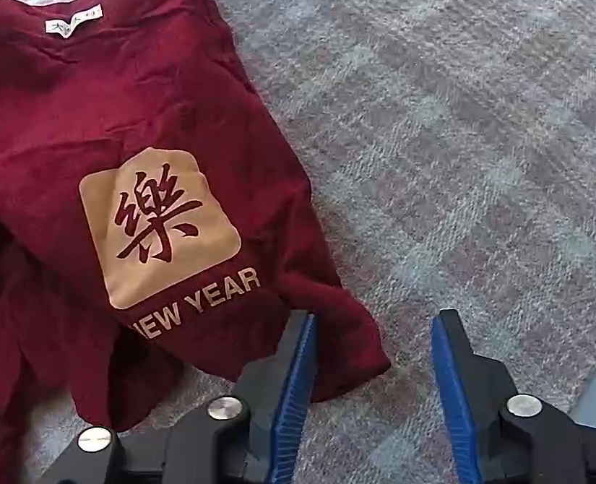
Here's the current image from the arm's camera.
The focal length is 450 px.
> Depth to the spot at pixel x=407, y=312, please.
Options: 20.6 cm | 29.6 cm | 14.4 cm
14.4 cm
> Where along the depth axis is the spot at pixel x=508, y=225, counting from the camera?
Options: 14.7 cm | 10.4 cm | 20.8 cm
14.7 cm
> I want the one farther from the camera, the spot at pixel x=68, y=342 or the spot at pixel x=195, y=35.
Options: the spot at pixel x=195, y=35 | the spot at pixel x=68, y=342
the spot at pixel x=195, y=35
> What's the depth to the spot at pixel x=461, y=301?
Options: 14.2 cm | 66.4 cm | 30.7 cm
14.2 cm
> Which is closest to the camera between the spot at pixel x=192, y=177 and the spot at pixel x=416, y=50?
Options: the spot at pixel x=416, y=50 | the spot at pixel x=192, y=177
the spot at pixel x=192, y=177
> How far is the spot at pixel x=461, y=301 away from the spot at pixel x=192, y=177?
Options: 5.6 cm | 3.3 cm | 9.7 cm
9.7 cm
